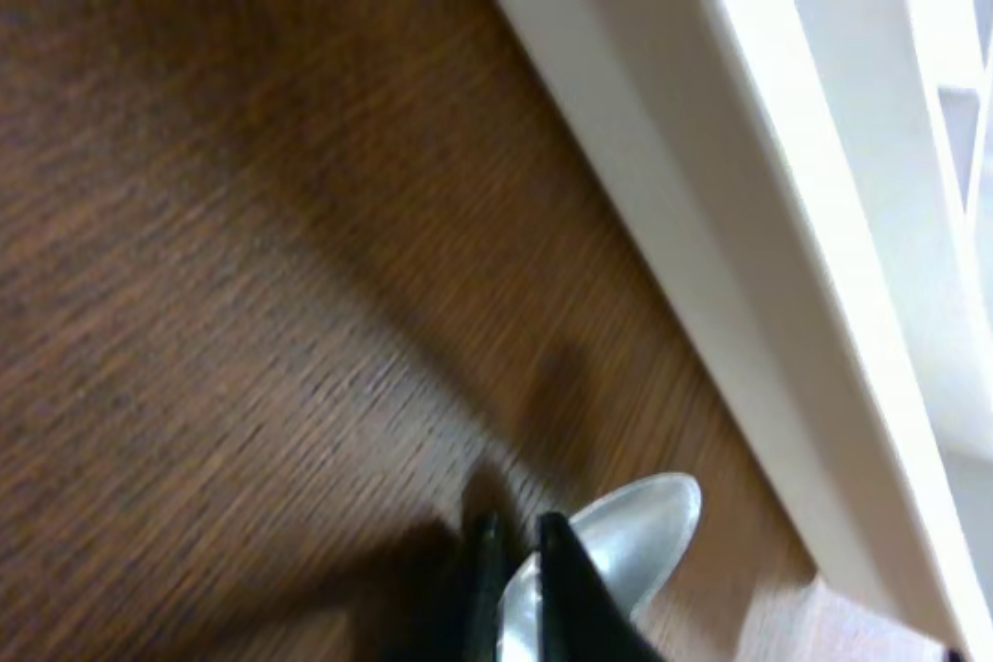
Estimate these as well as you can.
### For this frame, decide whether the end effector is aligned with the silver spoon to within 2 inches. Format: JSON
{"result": true}

